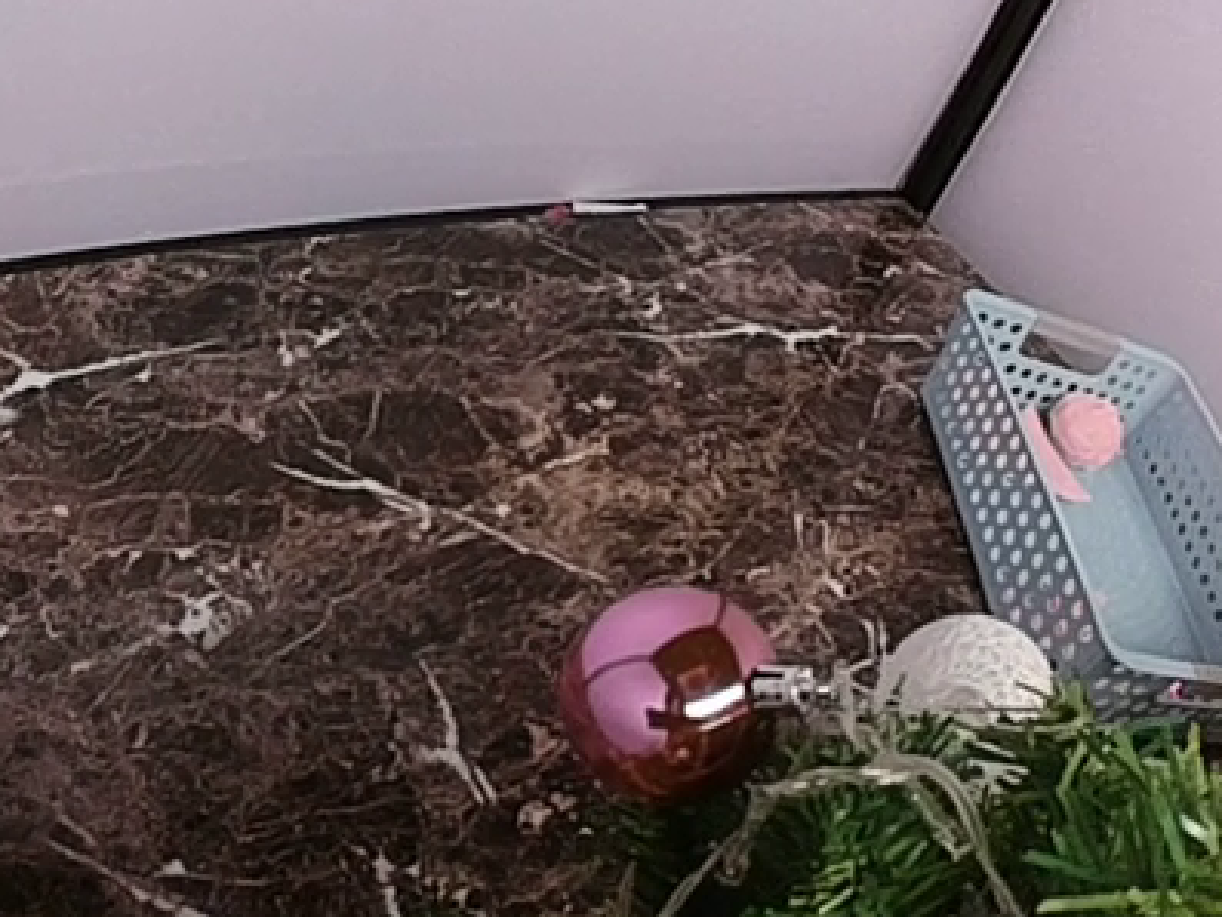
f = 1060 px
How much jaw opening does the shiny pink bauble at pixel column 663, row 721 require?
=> 1.5 in
